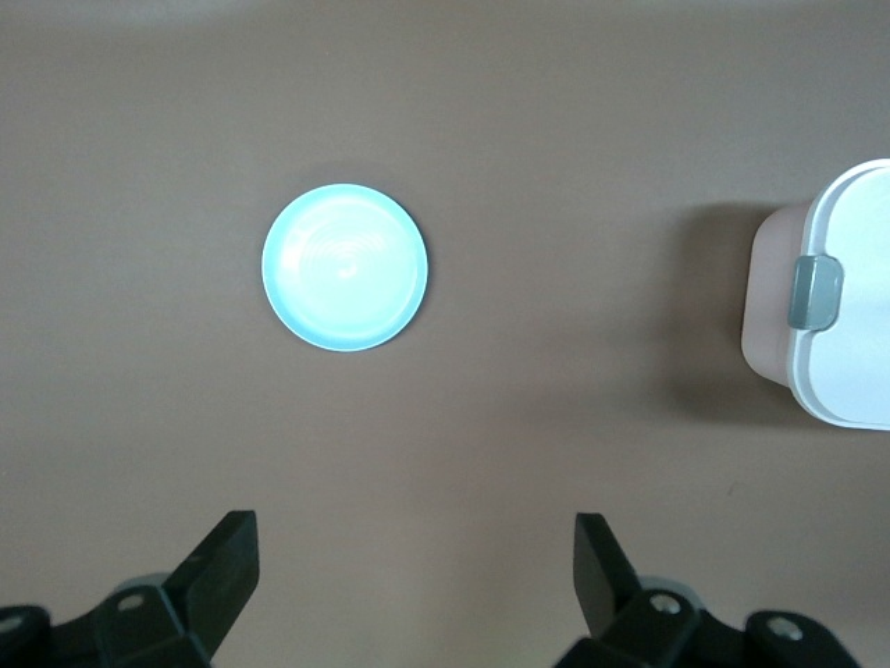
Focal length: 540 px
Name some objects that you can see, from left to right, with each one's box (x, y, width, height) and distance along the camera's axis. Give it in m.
light blue round lid: [261, 184, 167, 168]; 0.611 m
white plastic food container: [743, 160, 147, 270]; 0.467 m

